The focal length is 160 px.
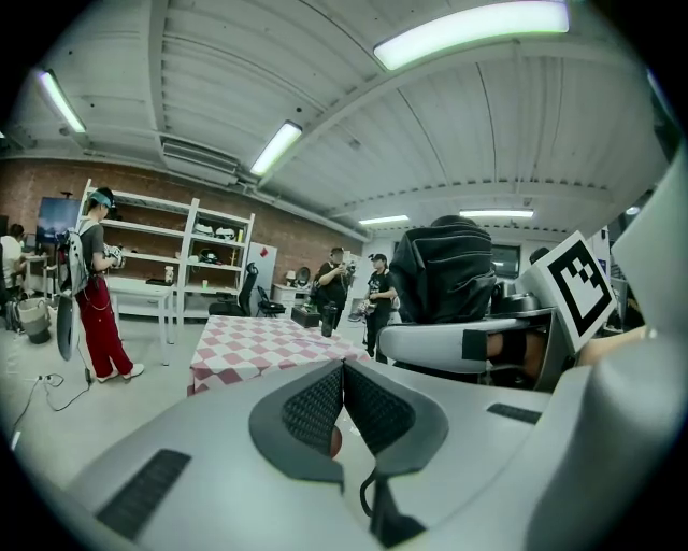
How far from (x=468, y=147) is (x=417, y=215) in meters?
2.768

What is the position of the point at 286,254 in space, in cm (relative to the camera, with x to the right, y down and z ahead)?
(-128.2, -50.7, 343.4)

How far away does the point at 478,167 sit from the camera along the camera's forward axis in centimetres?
160.1

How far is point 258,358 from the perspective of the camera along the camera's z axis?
658 mm

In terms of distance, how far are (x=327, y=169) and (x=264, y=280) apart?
238.7cm

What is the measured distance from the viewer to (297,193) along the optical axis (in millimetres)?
3365

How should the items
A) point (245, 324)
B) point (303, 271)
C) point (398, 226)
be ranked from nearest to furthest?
point (245, 324) < point (303, 271) < point (398, 226)

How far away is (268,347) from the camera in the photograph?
0.794m

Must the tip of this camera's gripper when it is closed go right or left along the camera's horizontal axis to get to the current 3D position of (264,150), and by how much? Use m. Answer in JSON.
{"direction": "left", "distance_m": 1.049}

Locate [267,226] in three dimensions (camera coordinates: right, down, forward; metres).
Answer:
(-1.638, -1.078, 3.154)

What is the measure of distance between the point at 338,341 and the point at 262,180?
9.823 ft

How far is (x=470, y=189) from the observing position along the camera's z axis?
6.579ft

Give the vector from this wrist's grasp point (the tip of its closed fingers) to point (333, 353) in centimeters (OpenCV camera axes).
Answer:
(-7.2, 38.4, 77.3)

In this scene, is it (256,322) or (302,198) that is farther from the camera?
(302,198)

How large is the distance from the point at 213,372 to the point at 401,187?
370.6cm

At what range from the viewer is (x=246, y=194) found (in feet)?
8.715

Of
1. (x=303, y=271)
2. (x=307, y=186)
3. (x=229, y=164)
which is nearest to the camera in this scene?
(x=229, y=164)

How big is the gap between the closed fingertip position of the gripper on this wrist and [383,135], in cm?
276.2

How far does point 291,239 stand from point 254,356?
3182mm

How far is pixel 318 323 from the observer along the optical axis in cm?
130.9

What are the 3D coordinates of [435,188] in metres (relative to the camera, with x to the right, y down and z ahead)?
(1.641, -1.603, 2.498)

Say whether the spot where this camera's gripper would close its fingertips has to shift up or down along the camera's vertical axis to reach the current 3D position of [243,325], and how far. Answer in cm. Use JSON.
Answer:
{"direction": "down", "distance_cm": 27.5}

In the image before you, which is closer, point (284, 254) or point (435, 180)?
point (435, 180)

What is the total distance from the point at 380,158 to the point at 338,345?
9.244 feet

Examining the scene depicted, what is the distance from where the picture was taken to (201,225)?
202.0 centimetres

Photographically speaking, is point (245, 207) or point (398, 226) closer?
point (245, 207)

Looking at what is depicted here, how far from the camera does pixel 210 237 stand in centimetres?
201.4
